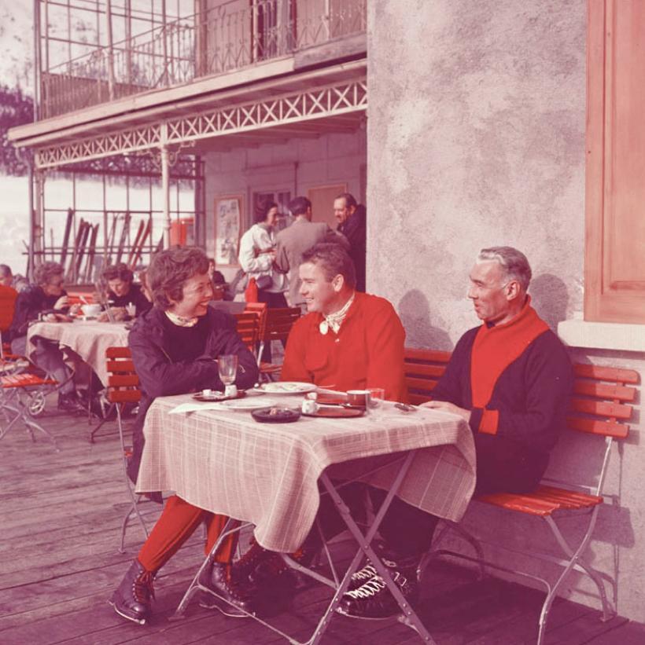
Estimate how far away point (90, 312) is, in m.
7.715
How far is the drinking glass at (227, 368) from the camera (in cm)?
338.9
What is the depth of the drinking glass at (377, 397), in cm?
340.6
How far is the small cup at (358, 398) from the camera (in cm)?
325.2
